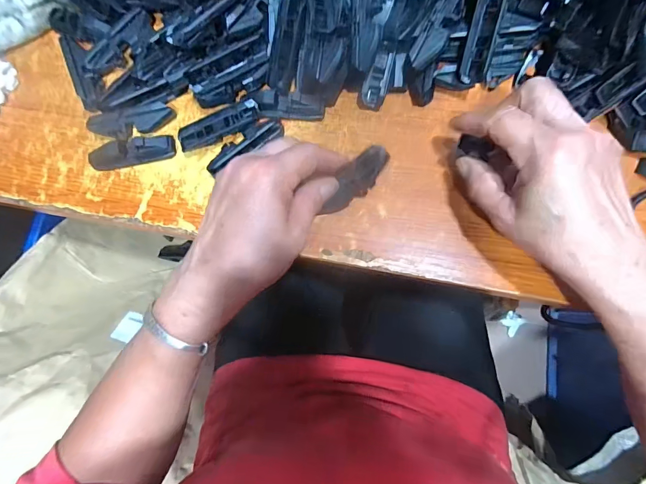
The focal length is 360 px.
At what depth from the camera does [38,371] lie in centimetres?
53.0

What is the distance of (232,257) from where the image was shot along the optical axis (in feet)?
0.70

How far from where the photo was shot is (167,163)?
32.0 centimetres

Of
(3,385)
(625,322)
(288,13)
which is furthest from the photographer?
(3,385)

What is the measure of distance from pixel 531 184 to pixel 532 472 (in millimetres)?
608

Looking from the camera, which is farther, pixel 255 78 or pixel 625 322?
pixel 255 78

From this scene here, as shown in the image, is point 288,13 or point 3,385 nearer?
point 288,13

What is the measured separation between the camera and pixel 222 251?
0.22 metres

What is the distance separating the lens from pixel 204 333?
22.7 centimetres

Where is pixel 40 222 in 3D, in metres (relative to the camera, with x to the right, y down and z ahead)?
(-0.488, -0.034, 0.627)

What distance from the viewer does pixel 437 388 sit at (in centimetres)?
40.9

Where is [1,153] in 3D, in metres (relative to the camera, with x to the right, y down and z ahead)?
(-0.295, -0.081, 0.332)

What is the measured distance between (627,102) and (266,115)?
0.29 metres

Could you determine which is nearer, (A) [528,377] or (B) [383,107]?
(B) [383,107]

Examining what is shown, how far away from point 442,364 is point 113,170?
17.18 inches

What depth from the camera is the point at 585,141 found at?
205 millimetres

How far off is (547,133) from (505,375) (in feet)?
2.60

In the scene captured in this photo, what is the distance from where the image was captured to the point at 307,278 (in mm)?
506

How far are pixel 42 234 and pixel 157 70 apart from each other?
18.98 inches

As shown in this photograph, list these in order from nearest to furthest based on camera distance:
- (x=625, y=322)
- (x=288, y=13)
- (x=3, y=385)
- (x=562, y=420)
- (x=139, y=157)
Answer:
(x=625, y=322) < (x=288, y=13) < (x=139, y=157) < (x=3, y=385) < (x=562, y=420)

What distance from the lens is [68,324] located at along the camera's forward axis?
61.3 centimetres

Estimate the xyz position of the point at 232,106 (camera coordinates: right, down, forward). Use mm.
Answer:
(-76, -114, 306)

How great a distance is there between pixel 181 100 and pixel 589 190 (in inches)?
12.67
